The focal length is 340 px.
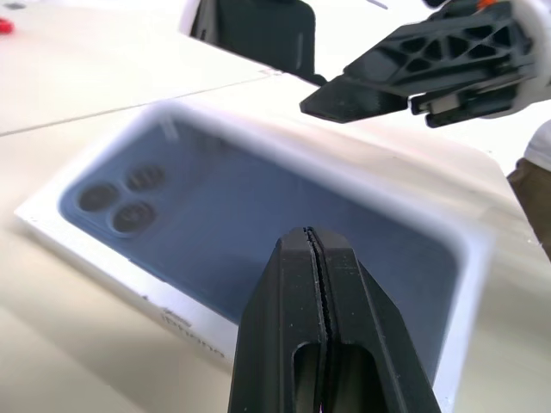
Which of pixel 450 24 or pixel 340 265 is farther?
pixel 450 24

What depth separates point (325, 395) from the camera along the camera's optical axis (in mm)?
62

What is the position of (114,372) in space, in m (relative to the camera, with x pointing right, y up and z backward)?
(-0.057, -0.058, -0.118)

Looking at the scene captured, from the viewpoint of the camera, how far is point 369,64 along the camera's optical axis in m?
0.144

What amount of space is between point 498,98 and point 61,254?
210mm

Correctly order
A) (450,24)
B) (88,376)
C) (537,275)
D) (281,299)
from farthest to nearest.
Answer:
(537,275) → (450,24) → (88,376) → (281,299)

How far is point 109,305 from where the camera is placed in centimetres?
13.6

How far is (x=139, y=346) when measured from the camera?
126 mm

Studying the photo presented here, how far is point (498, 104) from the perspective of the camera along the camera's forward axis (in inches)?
6.21

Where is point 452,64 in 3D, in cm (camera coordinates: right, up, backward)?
(7.4, 6.0, -14.2)

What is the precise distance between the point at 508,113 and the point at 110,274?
19.3 centimetres

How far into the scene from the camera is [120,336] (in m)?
0.128

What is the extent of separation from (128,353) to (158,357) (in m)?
0.011

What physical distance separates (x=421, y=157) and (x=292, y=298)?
43.7cm

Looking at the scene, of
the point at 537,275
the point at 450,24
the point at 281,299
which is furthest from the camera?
the point at 537,275

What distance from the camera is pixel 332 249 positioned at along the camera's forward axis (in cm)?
7.6

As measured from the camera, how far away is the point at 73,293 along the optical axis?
0.450 ft

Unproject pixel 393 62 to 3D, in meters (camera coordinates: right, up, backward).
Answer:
(0.049, 0.061, -0.143)

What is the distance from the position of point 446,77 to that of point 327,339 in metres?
0.133

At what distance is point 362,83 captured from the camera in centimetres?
14.5

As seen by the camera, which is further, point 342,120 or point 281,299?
point 342,120
